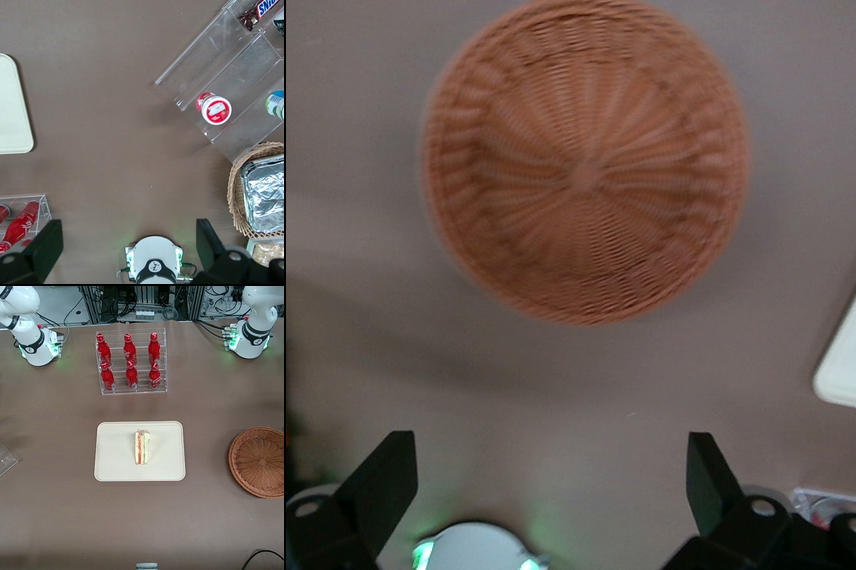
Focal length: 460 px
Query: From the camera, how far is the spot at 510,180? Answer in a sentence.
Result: Measured from the camera, the spot at 510,180 is 46.9cm away.
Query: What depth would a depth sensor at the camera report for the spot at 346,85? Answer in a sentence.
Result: The spot at 346,85 lies at roughly 45.0cm from the camera.
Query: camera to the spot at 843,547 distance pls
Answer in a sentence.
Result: Measured from the camera, the spot at 843,547 is 8.8cm away.
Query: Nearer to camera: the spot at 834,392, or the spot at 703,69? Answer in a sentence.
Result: Depth-wise, of the spot at 834,392 and the spot at 703,69, the nearer is the spot at 703,69.
